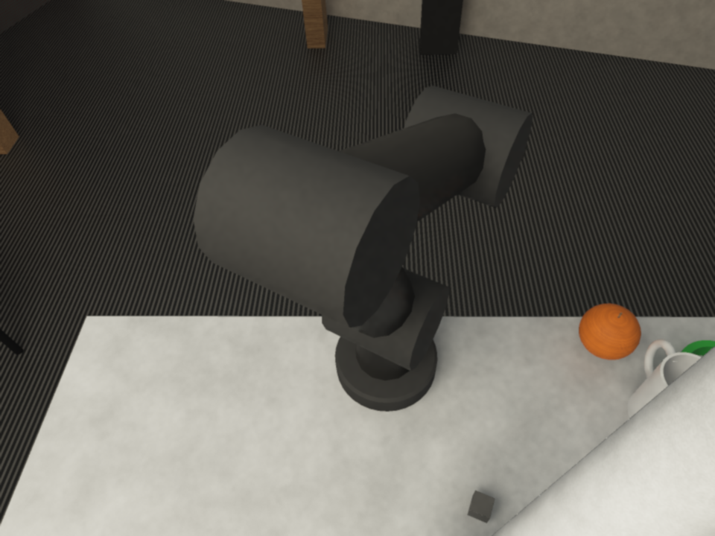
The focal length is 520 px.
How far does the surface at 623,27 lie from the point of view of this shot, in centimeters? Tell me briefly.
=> 272.6 centimetres.
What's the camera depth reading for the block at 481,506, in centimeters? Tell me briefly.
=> Depth: 56.7 centimetres.
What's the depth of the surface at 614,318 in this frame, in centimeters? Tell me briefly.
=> Close to 65.4 centimetres.
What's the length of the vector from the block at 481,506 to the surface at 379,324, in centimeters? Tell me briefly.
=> Looks like 25.1 centimetres.
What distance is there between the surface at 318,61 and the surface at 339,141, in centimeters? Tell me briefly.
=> Around 72.6 centimetres, point to point.
